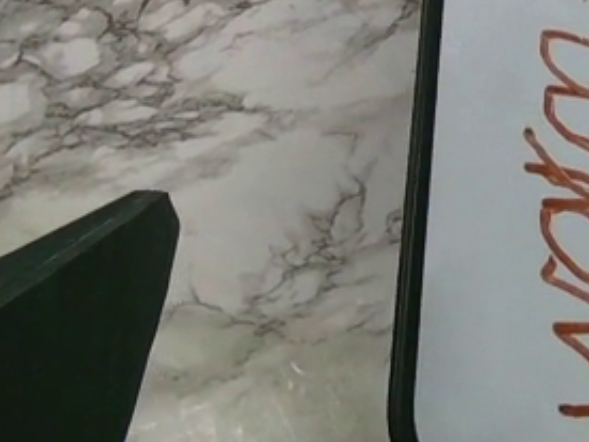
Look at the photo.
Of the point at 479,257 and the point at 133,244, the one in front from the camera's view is the point at 133,244.
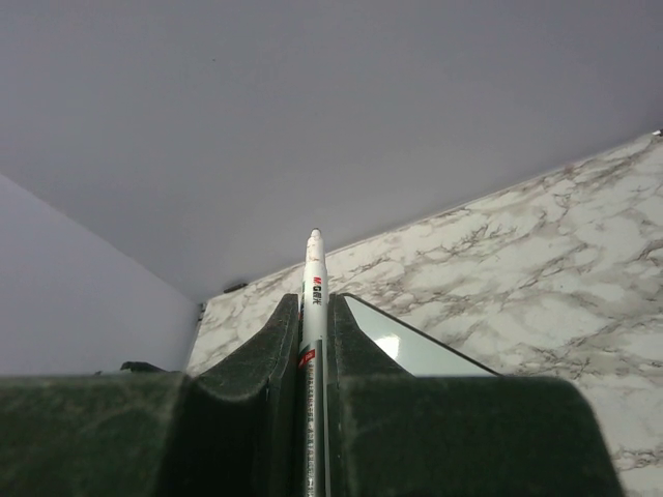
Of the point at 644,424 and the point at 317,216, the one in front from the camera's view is the point at 644,424.
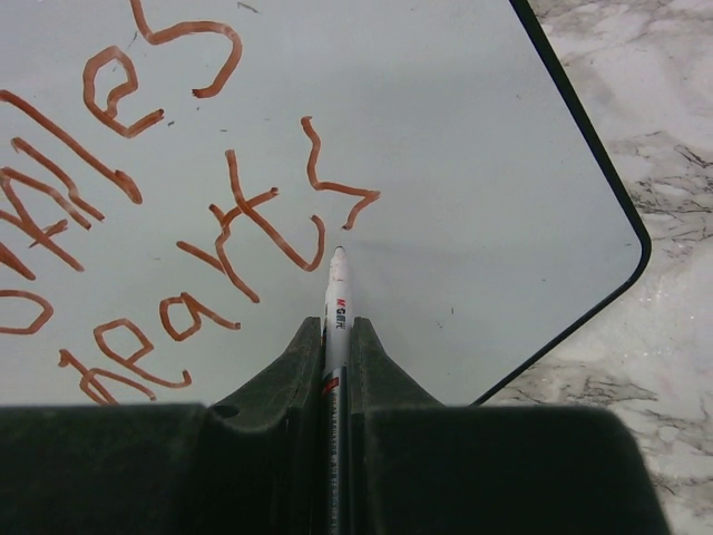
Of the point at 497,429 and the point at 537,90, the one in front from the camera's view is the point at 497,429.
